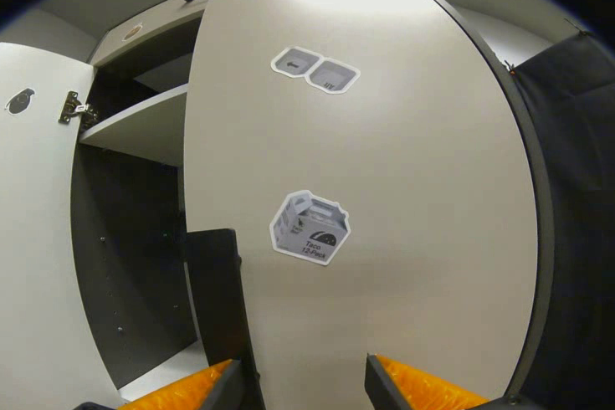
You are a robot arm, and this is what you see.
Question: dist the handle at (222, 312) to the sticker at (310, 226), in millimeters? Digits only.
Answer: 74

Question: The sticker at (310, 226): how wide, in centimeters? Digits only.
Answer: 4.2

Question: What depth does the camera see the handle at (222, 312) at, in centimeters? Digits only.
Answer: 13.6

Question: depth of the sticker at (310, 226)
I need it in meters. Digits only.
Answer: 0.156

